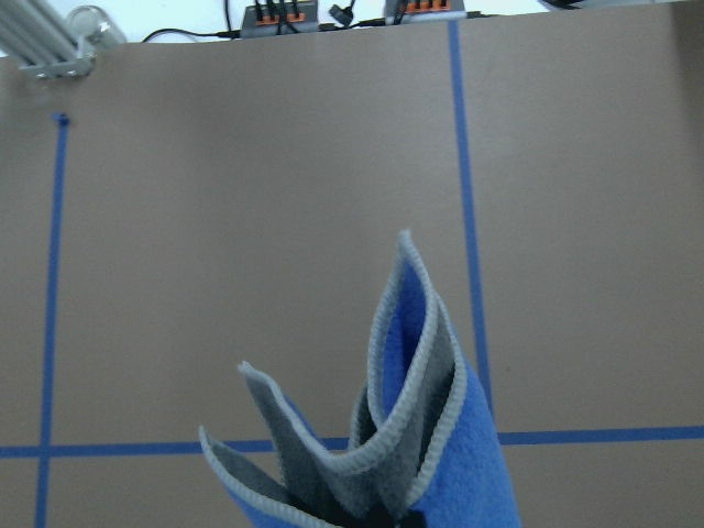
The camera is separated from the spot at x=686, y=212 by 45.2 cm.
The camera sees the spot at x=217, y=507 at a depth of 43.2 cm.
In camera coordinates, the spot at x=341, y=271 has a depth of 46.6 cm.
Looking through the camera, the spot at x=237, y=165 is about 49.5 cm away.
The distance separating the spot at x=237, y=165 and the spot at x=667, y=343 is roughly 41.8 cm.
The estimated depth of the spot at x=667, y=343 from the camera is 43.1 cm.
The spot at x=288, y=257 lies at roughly 47.2 cm from the camera.
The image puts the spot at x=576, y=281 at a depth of 44.7 cm.
